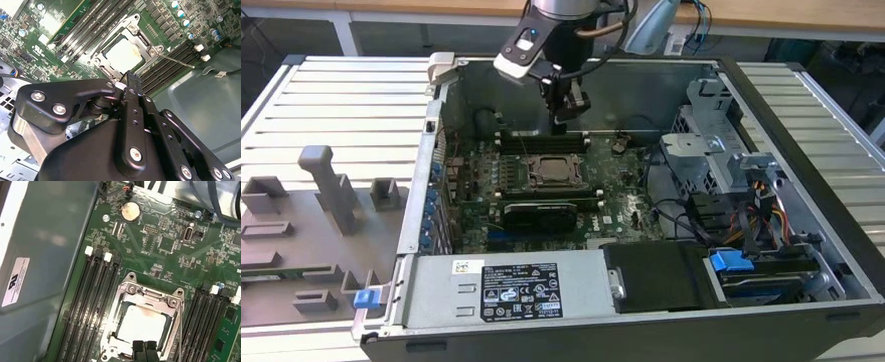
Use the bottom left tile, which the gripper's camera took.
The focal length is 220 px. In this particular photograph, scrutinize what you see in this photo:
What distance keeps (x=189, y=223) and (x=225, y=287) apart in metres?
0.080

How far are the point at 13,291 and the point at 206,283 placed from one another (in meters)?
0.174

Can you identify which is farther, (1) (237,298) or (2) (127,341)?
(2) (127,341)

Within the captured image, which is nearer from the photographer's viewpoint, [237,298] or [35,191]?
[35,191]

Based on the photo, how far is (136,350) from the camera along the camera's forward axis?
0.140 meters

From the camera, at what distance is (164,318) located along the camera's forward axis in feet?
0.758

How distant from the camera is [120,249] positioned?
0.787 feet

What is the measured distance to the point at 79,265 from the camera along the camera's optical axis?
24.2 centimetres

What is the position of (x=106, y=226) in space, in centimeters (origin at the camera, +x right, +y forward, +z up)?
(-1.5, 24.0, 4.9)

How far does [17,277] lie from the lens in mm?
134

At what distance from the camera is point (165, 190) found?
0.249 meters

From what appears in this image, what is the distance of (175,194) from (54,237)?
0.153 metres

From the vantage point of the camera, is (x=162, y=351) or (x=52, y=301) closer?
(x=52, y=301)

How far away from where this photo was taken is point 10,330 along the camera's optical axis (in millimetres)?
151

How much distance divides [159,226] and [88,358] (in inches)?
6.50

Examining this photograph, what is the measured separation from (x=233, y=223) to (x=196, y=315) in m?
0.106

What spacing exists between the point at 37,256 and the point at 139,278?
0.389ft

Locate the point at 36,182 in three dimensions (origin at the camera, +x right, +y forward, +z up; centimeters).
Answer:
(-4.5, 11.6, 4.7)

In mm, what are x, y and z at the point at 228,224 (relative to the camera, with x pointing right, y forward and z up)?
(114, 222, 49)

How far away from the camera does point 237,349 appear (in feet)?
0.771

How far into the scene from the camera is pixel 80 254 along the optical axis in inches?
9.53

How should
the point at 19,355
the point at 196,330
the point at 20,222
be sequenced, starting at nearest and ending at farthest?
the point at 20,222 < the point at 19,355 < the point at 196,330

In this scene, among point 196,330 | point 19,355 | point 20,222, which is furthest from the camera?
point 196,330
